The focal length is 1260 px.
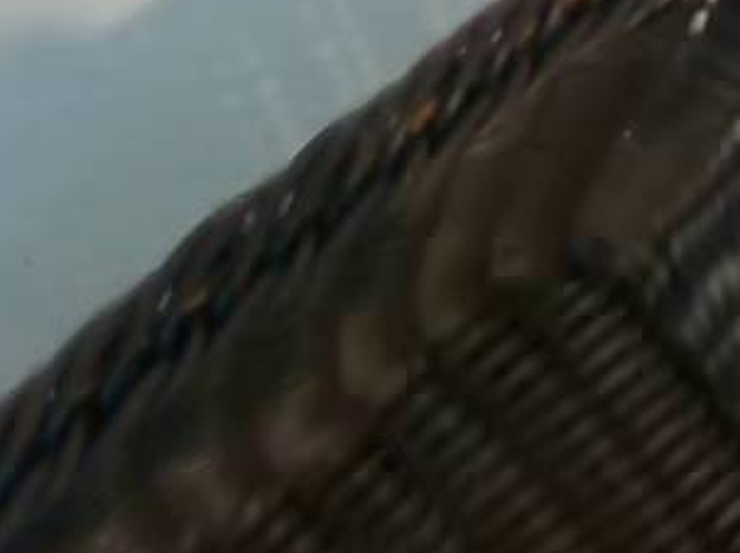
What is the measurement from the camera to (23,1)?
264 mm

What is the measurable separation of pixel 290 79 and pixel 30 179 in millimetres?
60

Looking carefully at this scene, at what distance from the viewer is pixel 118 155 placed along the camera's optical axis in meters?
0.265

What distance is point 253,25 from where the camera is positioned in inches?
10.83

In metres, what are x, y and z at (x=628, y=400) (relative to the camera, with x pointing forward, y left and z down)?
(0.277, -0.056, 0.027)

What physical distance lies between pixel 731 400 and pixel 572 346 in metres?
0.038

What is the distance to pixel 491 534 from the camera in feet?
0.878

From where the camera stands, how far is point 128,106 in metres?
0.267

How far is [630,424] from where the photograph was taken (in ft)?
0.908

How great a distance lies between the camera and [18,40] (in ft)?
0.863

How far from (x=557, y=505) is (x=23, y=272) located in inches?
4.80

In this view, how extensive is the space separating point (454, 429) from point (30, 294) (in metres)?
0.092

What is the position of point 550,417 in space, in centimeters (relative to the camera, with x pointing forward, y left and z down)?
(27.3, -3.8, 3.0)

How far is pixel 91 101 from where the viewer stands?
0.869ft

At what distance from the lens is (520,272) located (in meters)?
0.272

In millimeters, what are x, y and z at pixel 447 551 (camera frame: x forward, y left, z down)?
(265, -16, 57)
